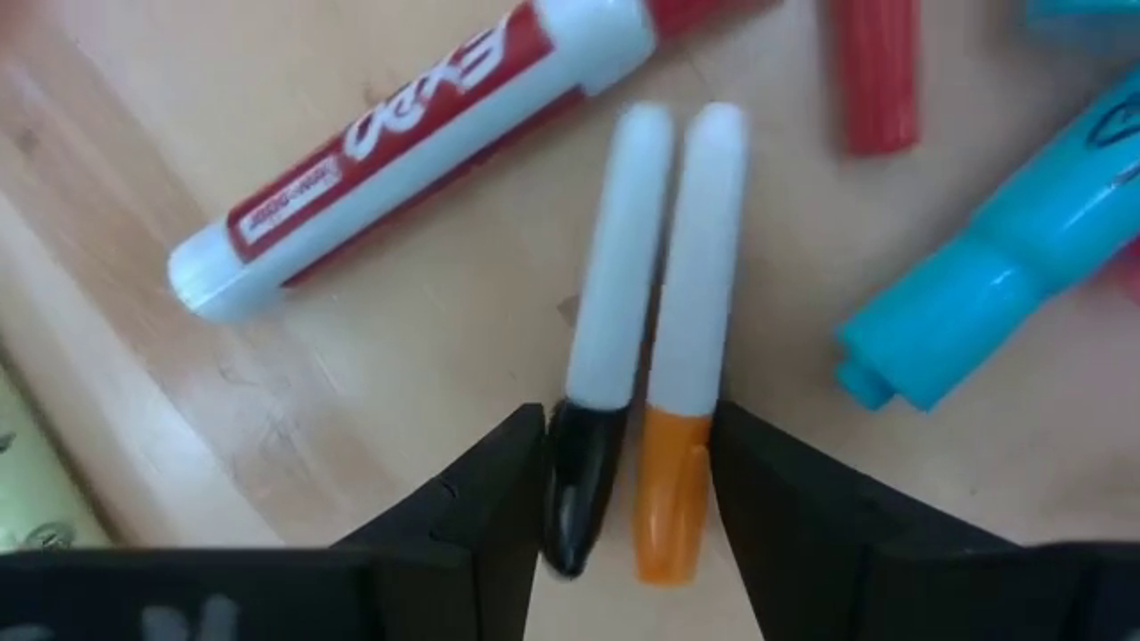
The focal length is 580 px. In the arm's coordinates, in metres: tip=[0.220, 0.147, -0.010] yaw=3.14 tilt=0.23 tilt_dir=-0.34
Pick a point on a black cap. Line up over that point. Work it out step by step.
Black cap: pixel (574, 495)
Where the gripper would land: (627, 421)
Error right in the picture ≈ -0.007 m
Error up in the picture ≈ -0.007 m
Picture right, in the arm's axes = (cos(yaw), sin(yaw)) = (cos(3.14), sin(3.14)) = (-1.000, 0.002)
Picture up, in the arm's axes = (-sin(yaw), cos(yaw)) = (-0.002, -1.000)
Move = error right * picture right + error up * picture up = -0.007 * (-1.000, 0.002) + (-0.007) * (-0.002, -1.000) = (0.007, 0.007) m
Target = tip + move = (0.220, 0.147) + (0.007, 0.007) = (0.227, 0.154) m
Length of the move = sqrt(0.007^2 + 0.007^2) = 0.010 m
Lined up to begin with (within 0.02 m)? 0.010 < 0.02, so yes
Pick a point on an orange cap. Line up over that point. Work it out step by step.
Orange cap: pixel (672, 499)
Where the gripper would land: (627, 421)
Error right in the picture ≈ 0.009 m
Error up in the picture ≈ -0.008 m
Picture right, in the arm's axes = (cos(yaw), sin(yaw)) = (cos(3.14), sin(3.14)) = (-1.000, 0.002)
Picture up, in the arm's axes = (-sin(yaw), cos(yaw)) = (-0.002, -1.000)
Move = error right * picture right + error up * picture up = 0.009 * (-1.000, 0.002) + (-0.008) * (-0.002, -1.000) = (-0.009, 0.008) m
Target = tip + move = (0.220, 0.147) + (-0.009, 0.008) = (0.211, 0.155) m
Length of the move = sqrt((-0.009)^2 + 0.008^2) = 0.012 m
Lined up to begin with (within 0.02 m)? 0.012 < 0.02, so yes
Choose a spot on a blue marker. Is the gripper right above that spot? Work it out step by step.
Blue marker: pixel (1007, 241)
Where the gripper would land: (627, 421)
Error right in the picture ≈ 0.053 m
Error up in the picture ≈ 0.037 m
Picture right, in the arm's axes = (cos(yaw), sin(yaw)) = (cos(3.14), sin(3.14)) = (-1.000, 0.002)
Picture up, in the arm's axes = (-sin(yaw), cos(yaw)) = (-0.002, -1.000)
Move = error right * picture right + error up * picture up = 0.053 * (-1.000, 0.002) + 0.037 * (-0.002, -1.000) = (-0.053, -0.037) m
Target = tip + move = (0.220, 0.147) + (-0.053, -0.037) = (0.167, 0.110) m
Length of the move = sqrt((-0.053)^2 + (-0.037)^2) = 0.065 m
Lined up (within 0.02 m)? 0.065 >= 0.02, so no
